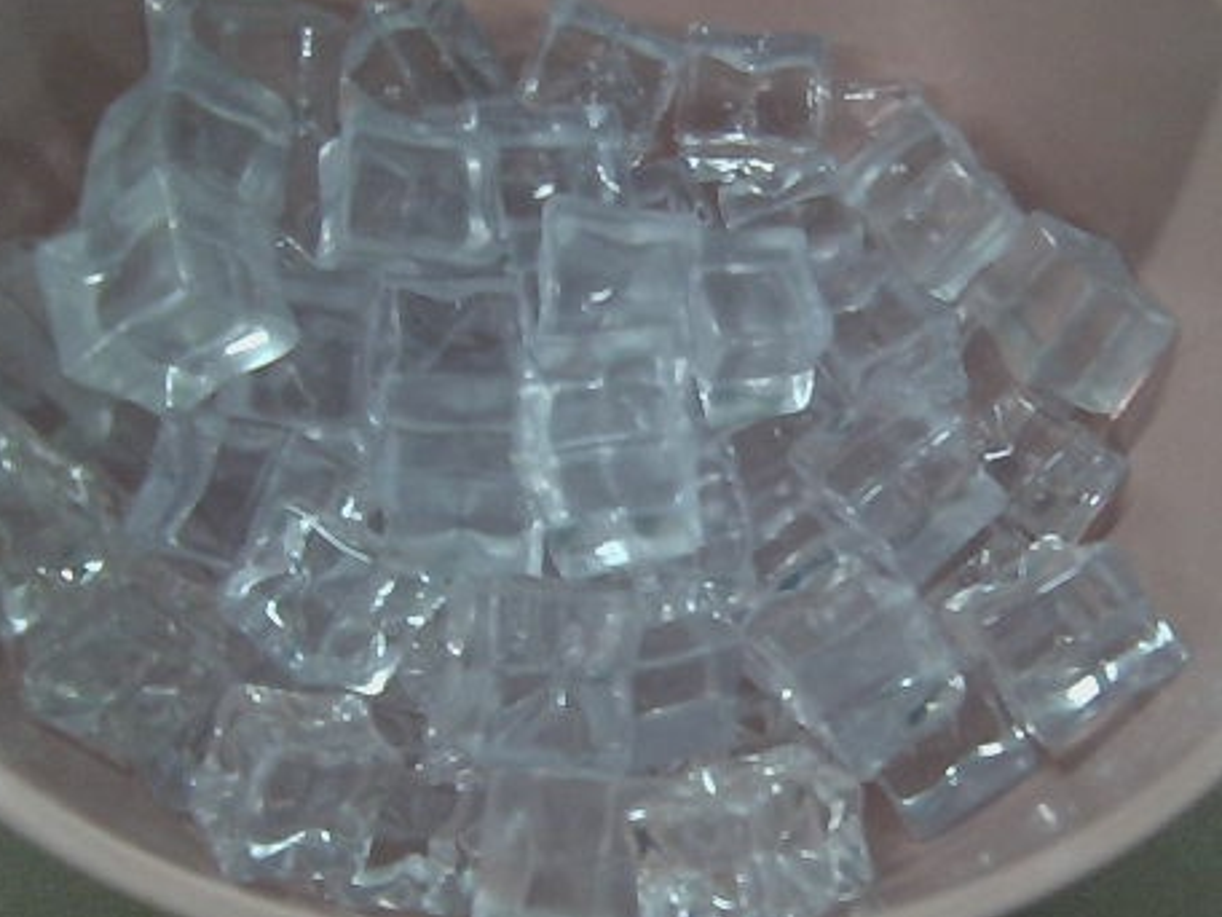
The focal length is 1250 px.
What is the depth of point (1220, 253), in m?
0.193
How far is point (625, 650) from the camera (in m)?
0.167
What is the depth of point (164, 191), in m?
0.166
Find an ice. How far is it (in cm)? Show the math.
Position in the image: (164, 301)
Edge pixels: (60, 354), (267, 235)
Size in the image = sqrt((267 - 60)**2 + (354 - 235)**2) = 239 px
True size ~ 3.2 cm
Depth = focal length * true size / size in the image = 1250 * 3.2 / 239 = 16.7 cm
